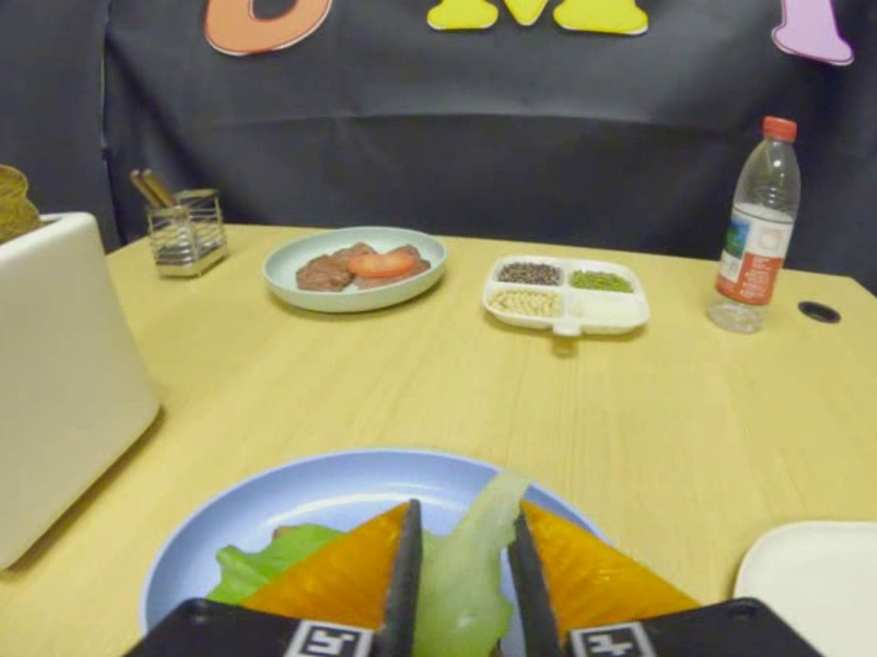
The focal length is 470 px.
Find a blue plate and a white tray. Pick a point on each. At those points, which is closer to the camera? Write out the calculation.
Blue plate: pixel (336, 486), depth: about 21.5 cm
White tray: pixel (596, 311), depth: about 43.1 cm
Comparison: 21.5 < 43.1
Closer to the camera: blue plate
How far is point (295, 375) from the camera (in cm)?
33.4
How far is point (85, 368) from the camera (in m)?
0.193
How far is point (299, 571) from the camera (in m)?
0.090
